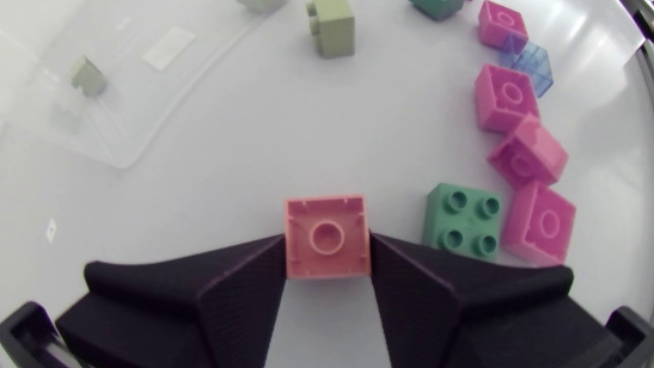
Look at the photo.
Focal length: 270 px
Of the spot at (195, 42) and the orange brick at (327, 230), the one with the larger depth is the spot at (195, 42).
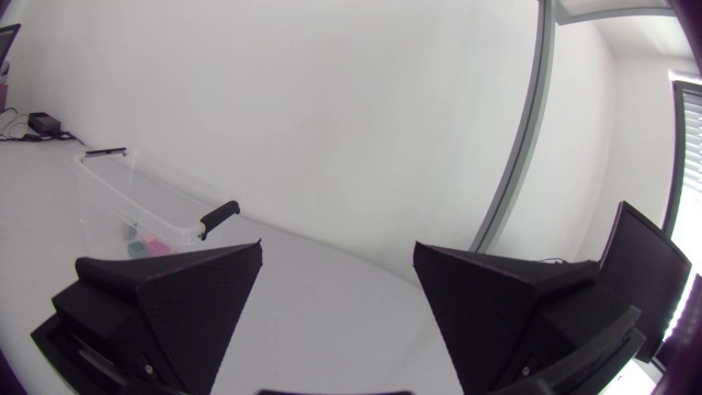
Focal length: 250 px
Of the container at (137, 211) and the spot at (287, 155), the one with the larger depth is the spot at (287, 155).
